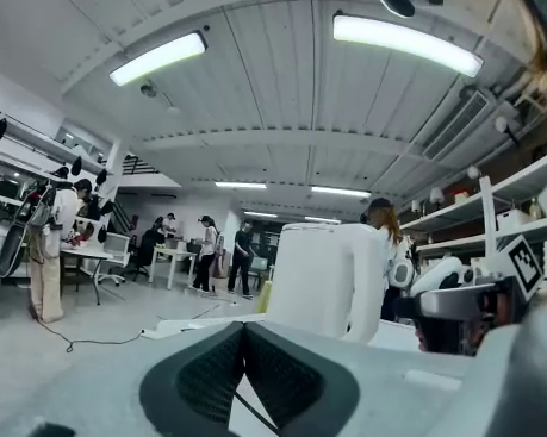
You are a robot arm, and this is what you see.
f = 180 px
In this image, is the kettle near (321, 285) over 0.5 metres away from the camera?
Nope.
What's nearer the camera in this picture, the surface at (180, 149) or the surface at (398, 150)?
The surface at (398, 150) is closest.
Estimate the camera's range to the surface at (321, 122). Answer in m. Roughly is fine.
Somewhere near 2.5 metres.
